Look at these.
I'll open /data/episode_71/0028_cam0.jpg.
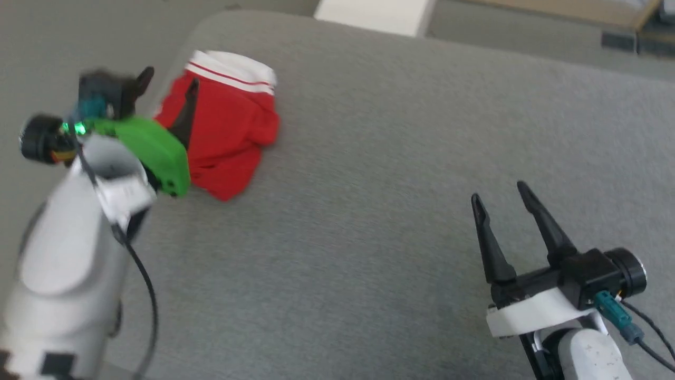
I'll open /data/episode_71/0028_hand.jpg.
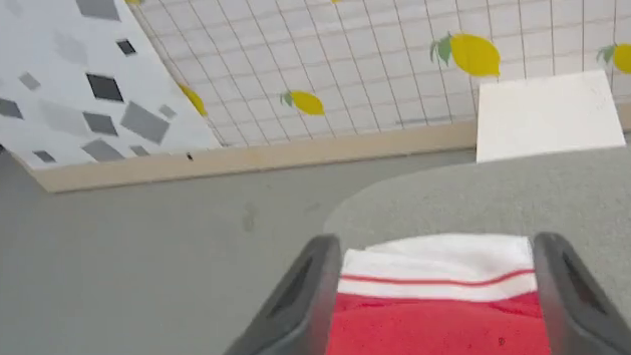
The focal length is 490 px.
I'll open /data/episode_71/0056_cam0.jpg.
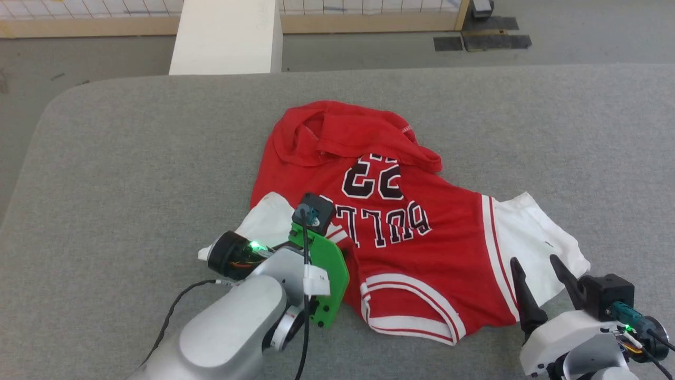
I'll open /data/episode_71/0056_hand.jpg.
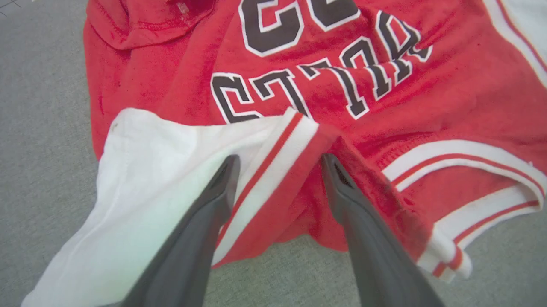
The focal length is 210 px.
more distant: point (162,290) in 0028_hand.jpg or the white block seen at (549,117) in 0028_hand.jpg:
Point (162,290) in 0028_hand.jpg
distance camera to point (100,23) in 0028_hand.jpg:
97 cm
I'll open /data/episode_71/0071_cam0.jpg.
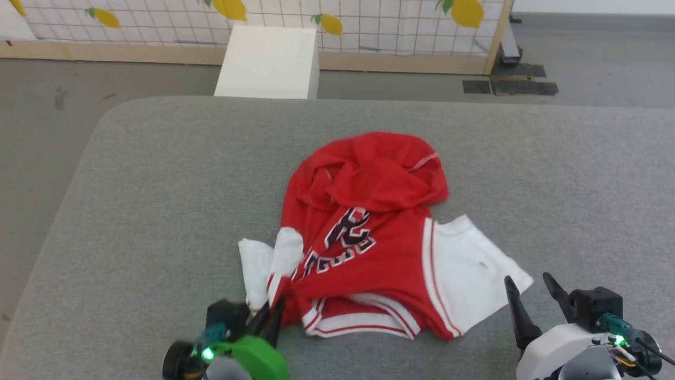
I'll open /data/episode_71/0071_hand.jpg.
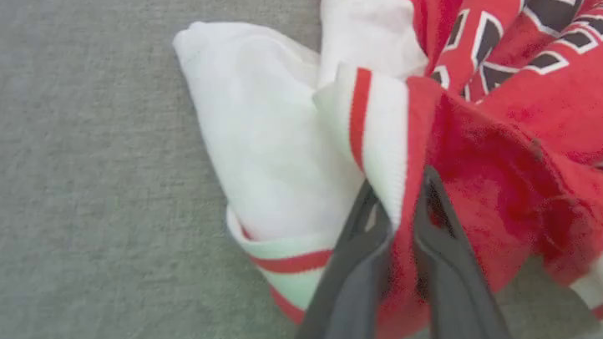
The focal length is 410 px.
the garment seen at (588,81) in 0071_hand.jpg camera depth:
11 cm
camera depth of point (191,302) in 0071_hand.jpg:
12 cm
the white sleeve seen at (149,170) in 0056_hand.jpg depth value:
12 cm
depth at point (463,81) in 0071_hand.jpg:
11 cm
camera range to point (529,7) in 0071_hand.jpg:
15 cm
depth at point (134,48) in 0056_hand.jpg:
15 cm
